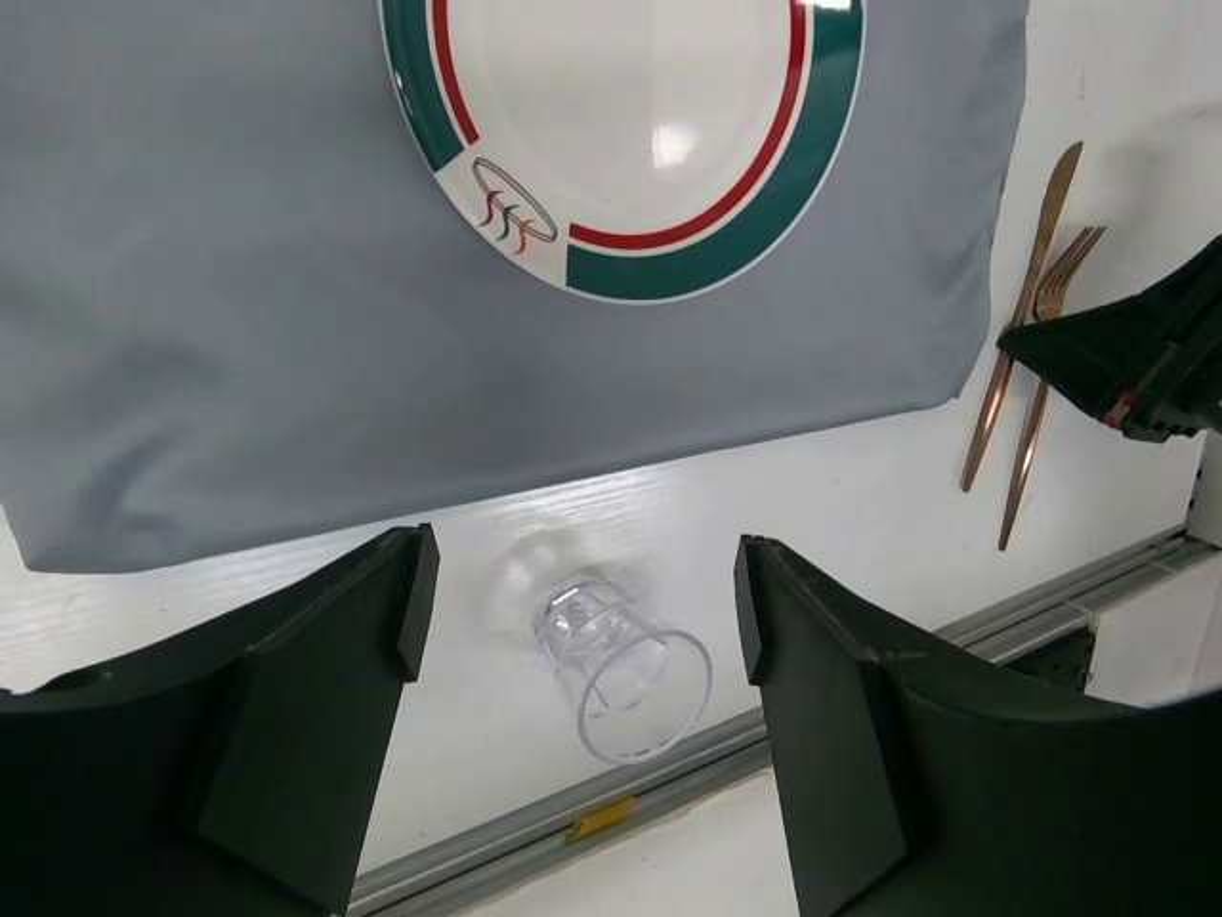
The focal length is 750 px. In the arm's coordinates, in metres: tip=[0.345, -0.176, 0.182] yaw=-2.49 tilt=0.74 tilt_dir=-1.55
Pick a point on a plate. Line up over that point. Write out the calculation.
Plate: at (634, 148)
Spot straight below the gripper: (393, 392)
Error right in the picture ≈ 0.101 m
Error up in the picture ≈ 0.091 m
Picture right, in the arm's axes = (cos(yaw), sin(yaw)) = (cos(-2.49), sin(-2.49)) = (-0.795, -0.606)
Picture up, in the arm's axes = (-sin(yaw), cos(yaw)) = (0.606, -0.795)
Move = error right * picture right + error up * picture up = 0.101 * (-0.795, -0.606) + 0.091 * (0.606, -0.795) = (-0.025, -0.134) m
New position = tip + move = (0.345, -0.176) + (-0.025, -0.134) = (0.320, -0.310) m
Distance to move = sqrt((-0.025)^2 + (-0.134)^2) = 0.136 m
Lined up before moving (within 0.02 m)? 0.136 >= 0.02, so no
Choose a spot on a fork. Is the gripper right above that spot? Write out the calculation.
Fork: at (1051, 295)
Spot straight below the gripper: (393, 392)
Error right in the picture ≈ 0.396 m
Error up in the picture ≈ 0.023 m
Picture right, in the arm's axes = (cos(yaw), sin(yaw)) = (cos(-2.49), sin(-2.49)) = (-0.795, -0.606)
Picture up, in the arm's axes = (-sin(yaw), cos(yaw)) = (0.606, -0.795)
Move = error right * picture right + error up * picture up = 0.396 * (-0.795, -0.606) + 0.023 * (0.606, -0.795) = (-0.301, -0.258) m
New position = tip + move = (0.345, -0.176) + (-0.301, -0.258) = (0.044, -0.434) m
Distance to move = sqrt((-0.301)^2 + (-0.258)^2) = 0.396 m
Lined up (within 0.02 m)? 0.396 >= 0.02, so no
